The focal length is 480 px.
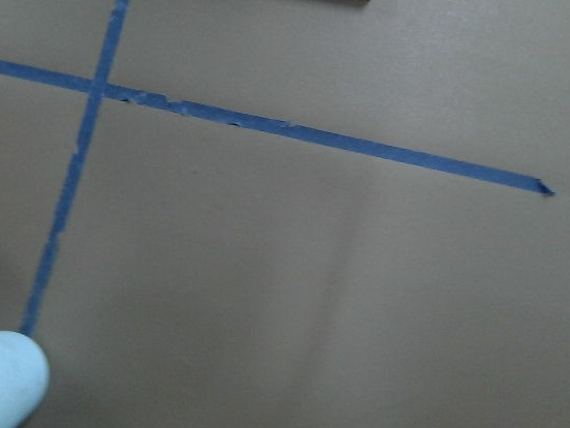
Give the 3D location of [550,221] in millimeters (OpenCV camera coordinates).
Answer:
(181, 5, 322)

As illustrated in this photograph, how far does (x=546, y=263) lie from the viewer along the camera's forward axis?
12.60 inches

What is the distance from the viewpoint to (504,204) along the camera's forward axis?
1.060 feet

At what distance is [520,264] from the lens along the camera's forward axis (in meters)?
0.320

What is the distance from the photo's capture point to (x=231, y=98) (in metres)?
0.329

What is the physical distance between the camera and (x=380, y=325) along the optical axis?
318 mm

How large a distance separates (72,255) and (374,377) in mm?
215

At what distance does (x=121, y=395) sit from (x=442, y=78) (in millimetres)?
303

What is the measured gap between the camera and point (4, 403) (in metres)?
0.251

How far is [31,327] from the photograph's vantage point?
31.8cm

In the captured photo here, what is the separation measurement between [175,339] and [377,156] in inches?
7.18

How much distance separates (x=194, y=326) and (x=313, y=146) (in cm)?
14.4

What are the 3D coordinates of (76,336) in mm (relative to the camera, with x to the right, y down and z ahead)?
(-136, 80, 317)

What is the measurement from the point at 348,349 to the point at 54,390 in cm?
19.3

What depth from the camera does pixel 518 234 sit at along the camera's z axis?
0.322 meters

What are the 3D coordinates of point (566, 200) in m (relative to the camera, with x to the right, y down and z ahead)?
(0.192, -0.010, 0.323)

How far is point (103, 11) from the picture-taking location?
1.094 ft

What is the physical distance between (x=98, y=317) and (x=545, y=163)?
1.047ft
